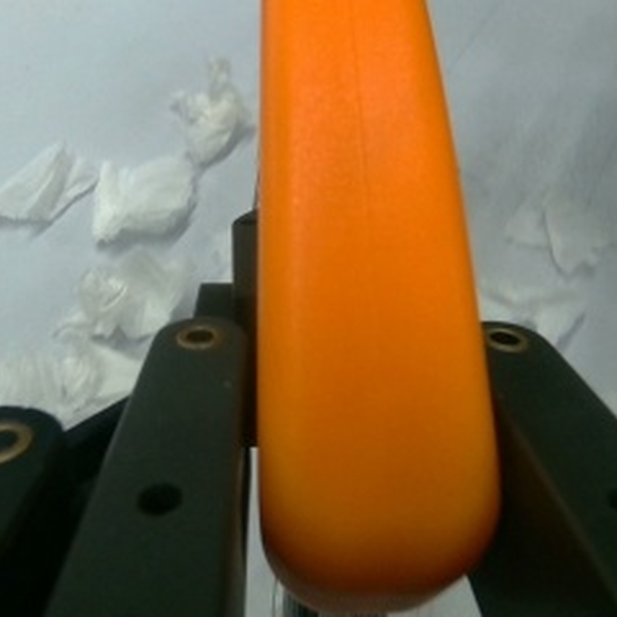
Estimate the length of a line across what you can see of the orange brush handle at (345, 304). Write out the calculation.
True size ≈ 2.8 cm
Edge pixels: (260, 307), (473, 301)
Apparent size = sqrt((473 - 260)^2 + (307 - 301)^2) = 213 px
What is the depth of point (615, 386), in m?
0.204
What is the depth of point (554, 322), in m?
0.211
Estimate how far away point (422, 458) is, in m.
0.065
